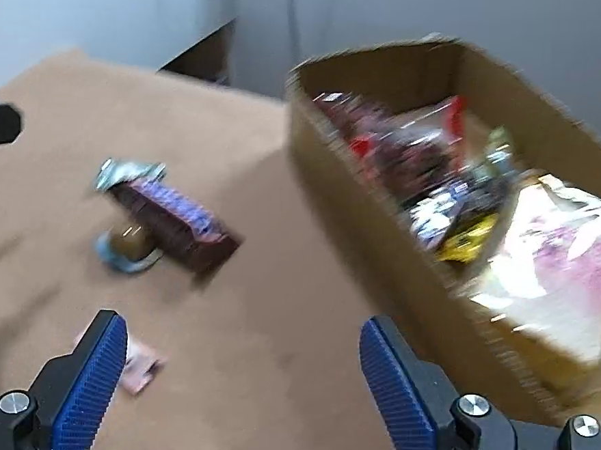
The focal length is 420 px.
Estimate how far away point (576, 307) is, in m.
0.152
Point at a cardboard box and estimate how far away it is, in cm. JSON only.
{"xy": [444, 327], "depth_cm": 16.2}
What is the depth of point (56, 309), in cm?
22.2
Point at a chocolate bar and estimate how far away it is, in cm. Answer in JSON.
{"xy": [189, 234], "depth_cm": 22.4}
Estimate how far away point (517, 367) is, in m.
0.117
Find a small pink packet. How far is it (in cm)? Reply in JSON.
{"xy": [143, 360], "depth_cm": 19.9}
